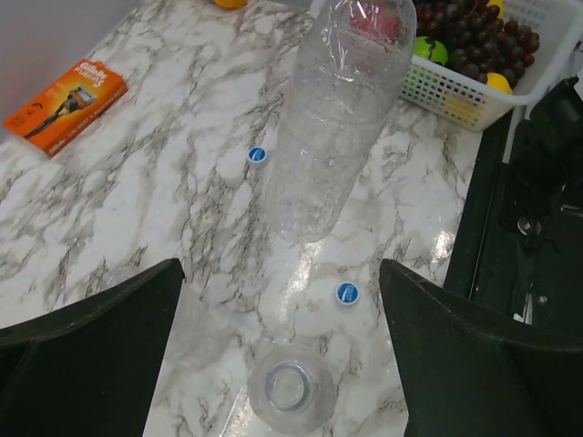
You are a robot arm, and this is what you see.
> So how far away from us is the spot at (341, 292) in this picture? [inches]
Roughly 16.9 in.
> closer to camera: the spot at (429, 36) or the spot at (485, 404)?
The spot at (485, 404).
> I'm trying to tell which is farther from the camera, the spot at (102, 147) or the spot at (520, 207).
The spot at (102, 147).
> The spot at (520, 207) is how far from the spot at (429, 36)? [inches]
Roughly 11.1 in.
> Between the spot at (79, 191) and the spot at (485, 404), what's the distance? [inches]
Roughly 22.9 in.
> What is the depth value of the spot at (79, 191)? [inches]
Roughly 20.6 in.
